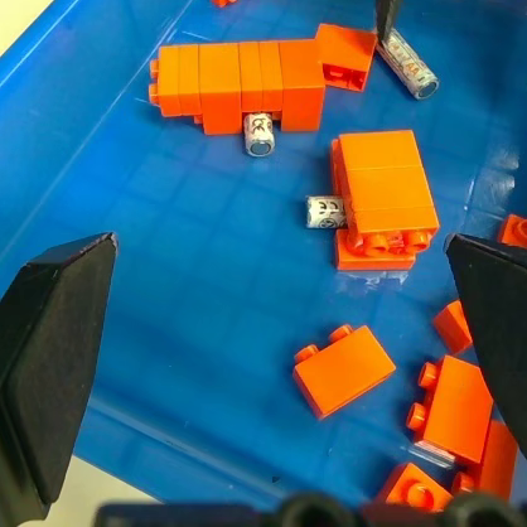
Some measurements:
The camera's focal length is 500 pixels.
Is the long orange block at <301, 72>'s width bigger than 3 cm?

nope

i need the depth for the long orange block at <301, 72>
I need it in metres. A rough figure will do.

I'd say 0.21 m.

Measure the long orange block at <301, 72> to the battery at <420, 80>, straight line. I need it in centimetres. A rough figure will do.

Approximately 6 cm.

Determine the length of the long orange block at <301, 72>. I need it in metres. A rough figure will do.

That's around 0.04 m.

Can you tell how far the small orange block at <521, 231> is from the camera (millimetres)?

Around 189 mm.

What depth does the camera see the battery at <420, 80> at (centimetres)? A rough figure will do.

The depth is 23 cm.

